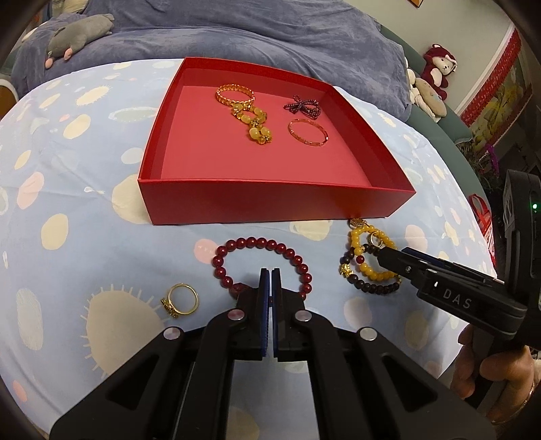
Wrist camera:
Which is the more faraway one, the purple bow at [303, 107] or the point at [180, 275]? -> It's the purple bow at [303, 107].
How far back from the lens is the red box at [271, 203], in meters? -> 0.140 meters.
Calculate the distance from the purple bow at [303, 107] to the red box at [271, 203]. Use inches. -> Around 8.7 inches, point to point.
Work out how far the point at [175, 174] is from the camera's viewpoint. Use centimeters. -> The camera is 16.1 centimeters from the point at [175, 174].
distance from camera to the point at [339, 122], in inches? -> Roughly 11.1 inches from the viewpoint.
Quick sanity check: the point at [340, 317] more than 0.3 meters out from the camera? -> no
